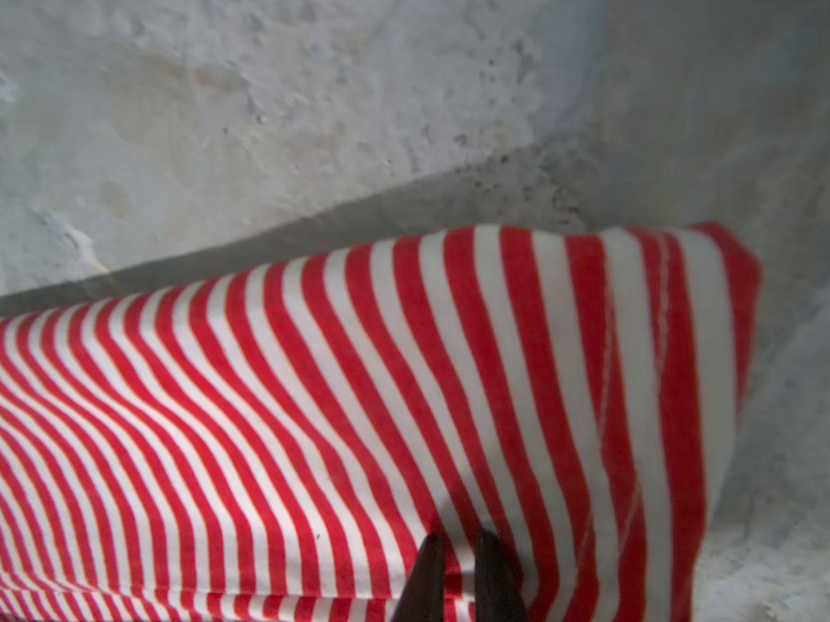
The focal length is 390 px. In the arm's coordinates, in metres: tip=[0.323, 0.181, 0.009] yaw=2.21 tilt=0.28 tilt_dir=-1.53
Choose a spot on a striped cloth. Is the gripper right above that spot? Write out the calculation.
Striped cloth: pixel (178, 470)
Where the gripper would land: (452, 556)
Error right in the picture ~ -0.076 m
Error up in the picture ~ 0.012 m
Picture right, in the arm's axes = (cos(yaw), sin(yaw)) = (cos(2.21), sin(2.21)) = (-0.597, 0.803)
Picture up, in the arm's axes = (-sin(yaw), cos(yaw)) = (-0.803, -0.597)
Move = error right * picture right + error up * picture up = -0.076 * (-0.597, 0.803) + 0.012 * (-0.803, -0.597) = (0.036, -0.068) m
New position = tip + move = (0.323, 0.181) + (0.036, -0.068) = (0.359, 0.113) m
Distance to move = sqrt(0.036**2 + (-0.068)**2) = 0.077 m
Lined up (within 0.02 m)? 0.077 >= 0.02, so no
